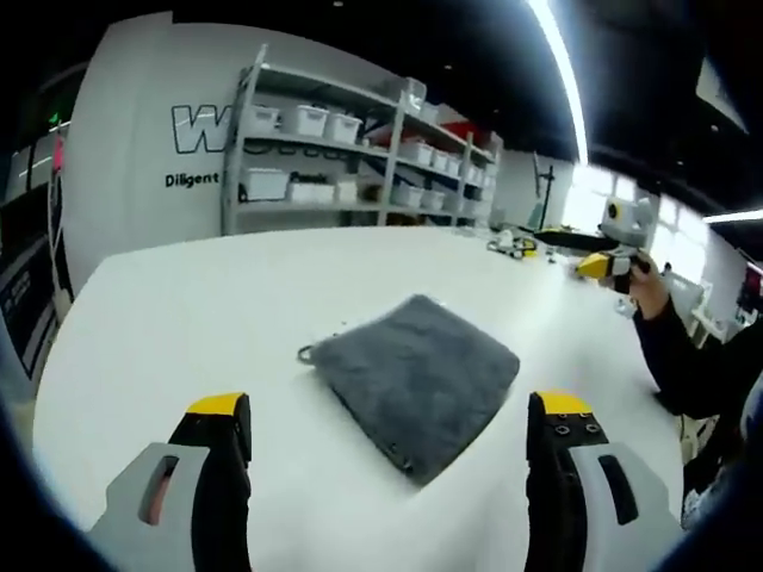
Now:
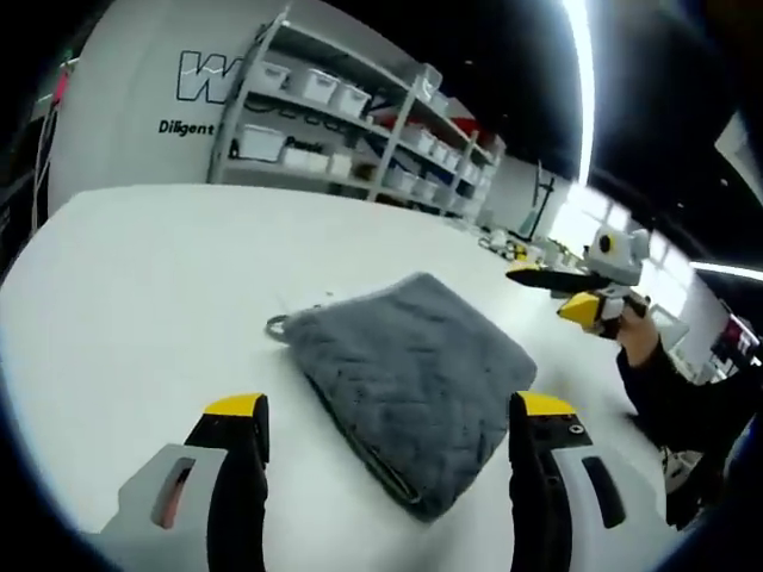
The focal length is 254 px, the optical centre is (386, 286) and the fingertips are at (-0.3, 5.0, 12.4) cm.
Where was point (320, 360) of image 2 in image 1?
[337, 375]
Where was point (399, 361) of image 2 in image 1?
[396, 368]
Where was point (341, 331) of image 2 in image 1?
[351, 352]
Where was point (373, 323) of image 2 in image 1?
[377, 343]
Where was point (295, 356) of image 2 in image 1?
[321, 375]
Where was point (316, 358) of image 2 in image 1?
[334, 374]
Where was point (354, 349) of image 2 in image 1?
[362, 364]
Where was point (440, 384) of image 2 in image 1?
[429, 381]
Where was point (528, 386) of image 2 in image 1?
[510, 376]
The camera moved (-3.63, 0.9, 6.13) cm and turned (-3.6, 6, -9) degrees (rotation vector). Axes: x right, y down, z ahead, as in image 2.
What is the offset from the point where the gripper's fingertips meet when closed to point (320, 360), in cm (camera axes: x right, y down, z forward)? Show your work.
Same point in image 1: (337, 375)
Lens distortion: small
Corrected for the turn = (337, 375) rotated by (3.6, -6, 9) degrees = (298, 349)
Disparity in x = 298 - 320 = -22 px
Pixels from centre = 298 - 386 = -88 px
Depth = (focal length · move right - pixels from centre · move ahead) / disparity = (254 · (-3.63) - (-88) · 6.13) / (-22) = (-922.02 - (-539.44)) / (-22) = -382.58 / (-22) = 17.4 cm
Right of the camera ≈ -4.8 cm
Down from the camera ≈ 5.4 cm
From the fingertips = (right, down, depth) - fingertips = (-4.8, 5.4, 17.4) - (-0.3, 5.0, 12.4) = (-4.5, 0.4, 5.0) cm
Would the fingertips close on that exact spot? no
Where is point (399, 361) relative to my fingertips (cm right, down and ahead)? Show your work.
Same point in image 1: (396, 368)
Lens distortion: small
Corrected for the turn = (396, 368) rotated by (3.6, -6, 9) degrees = (358, 350)
Disparity in x = 358 - 399 = -41 px
Pixels from centre = 358 - 386 = -28 px
Depth = (focal length · move right - pixels from centre · move ahead) / disparity = (254 · (-3.63) - (-28) · 6.13) / (-41) = (-922.02 - (-171.64)) / (-41) = -750.38 / (-41) = 18.3 cm
Right of the camera ≈ 1.0 cm
Down from the camera ≈ 5.6 cm
From the fingertips = (right, down, depth) - fingertips = (1.0, 5.6, 18.3) - (-0.3, 5.0, 12.4) = (1.3, 0.6, 5.9) cm
Would the fingertips close on that exact spot? no
